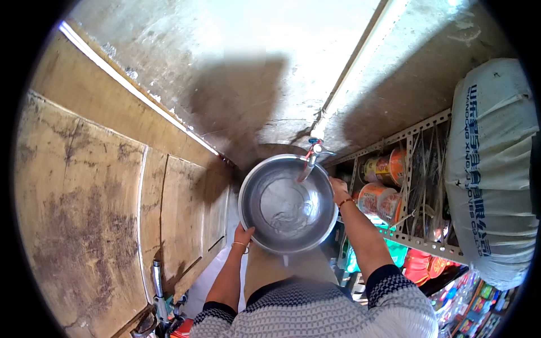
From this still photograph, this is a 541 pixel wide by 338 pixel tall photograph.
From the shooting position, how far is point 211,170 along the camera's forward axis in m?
0.772

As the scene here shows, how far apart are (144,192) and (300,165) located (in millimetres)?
598

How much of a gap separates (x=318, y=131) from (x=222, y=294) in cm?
50.4

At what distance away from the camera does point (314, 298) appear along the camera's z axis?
0.251 metres

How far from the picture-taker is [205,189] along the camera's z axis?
0.749 meters

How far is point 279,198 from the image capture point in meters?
0.729

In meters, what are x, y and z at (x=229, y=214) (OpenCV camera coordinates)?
(-0.402, 0.305, 1.329)

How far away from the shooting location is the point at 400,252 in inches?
27.72

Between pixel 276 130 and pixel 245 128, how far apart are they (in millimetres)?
113

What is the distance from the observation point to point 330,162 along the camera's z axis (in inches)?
36.16

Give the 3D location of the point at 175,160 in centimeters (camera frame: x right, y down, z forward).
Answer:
(-32.0, -4.9, 46.1)

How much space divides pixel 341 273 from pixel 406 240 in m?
0.572

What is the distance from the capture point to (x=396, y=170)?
45.5 centimetres

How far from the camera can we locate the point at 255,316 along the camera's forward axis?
220 mm

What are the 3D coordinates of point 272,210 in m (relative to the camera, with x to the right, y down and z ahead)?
(-0.032, 0.142, 0.715)

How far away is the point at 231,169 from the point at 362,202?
82.6 centimetres

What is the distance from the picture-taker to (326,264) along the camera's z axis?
0.553 meters

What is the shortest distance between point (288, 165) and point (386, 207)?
440 millimetres
